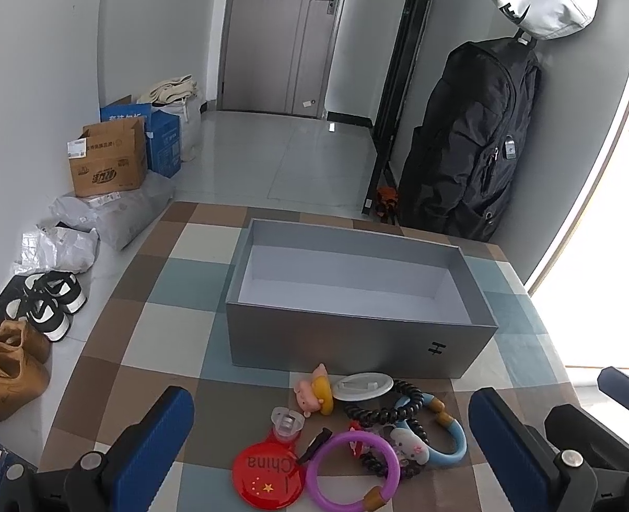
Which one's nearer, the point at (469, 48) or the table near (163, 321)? the table near (163, 321)
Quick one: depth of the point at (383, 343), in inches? 7.8 in
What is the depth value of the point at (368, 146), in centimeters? 201.9 cm
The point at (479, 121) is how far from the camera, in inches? 17.4 in
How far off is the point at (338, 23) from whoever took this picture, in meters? 1.917 m
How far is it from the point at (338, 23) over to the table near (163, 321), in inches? 96.8 in
